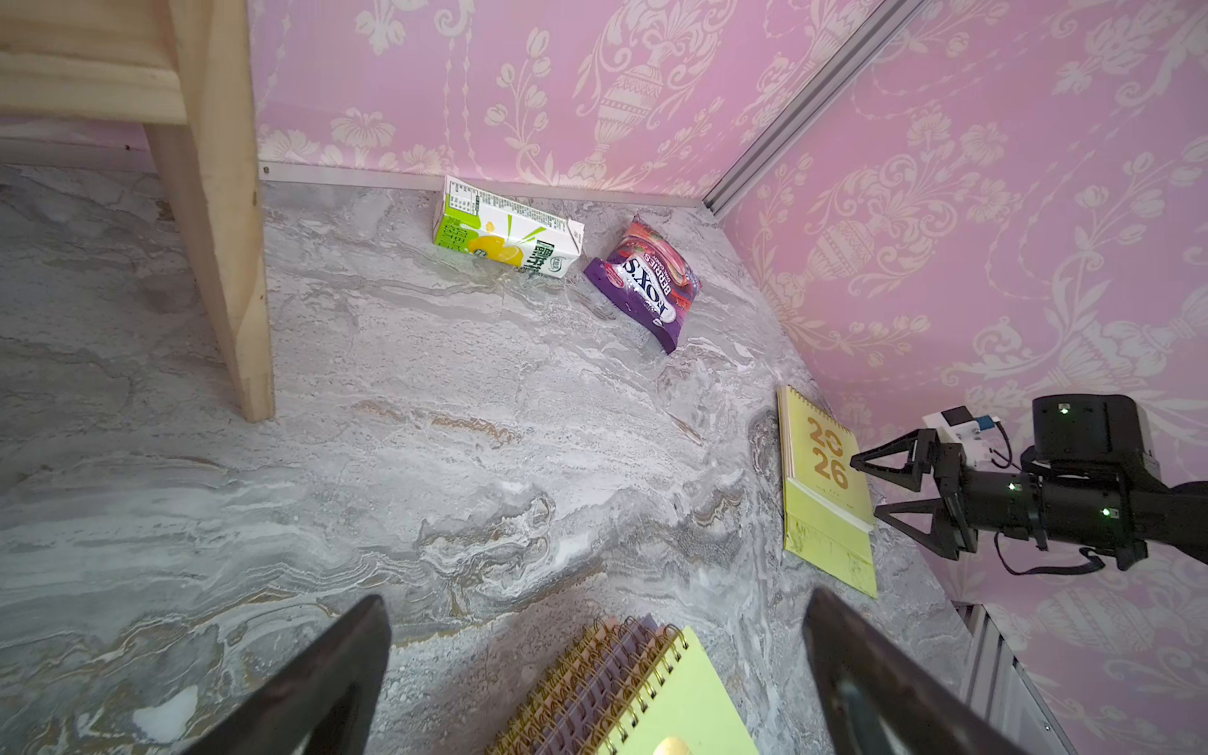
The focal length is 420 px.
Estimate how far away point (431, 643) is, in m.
0.26
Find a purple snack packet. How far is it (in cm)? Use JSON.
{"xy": [643, 276], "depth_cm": 47.8}
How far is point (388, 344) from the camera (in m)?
0.33
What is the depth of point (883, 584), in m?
0.52
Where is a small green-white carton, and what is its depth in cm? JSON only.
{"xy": [488, 226], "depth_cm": 37.9}
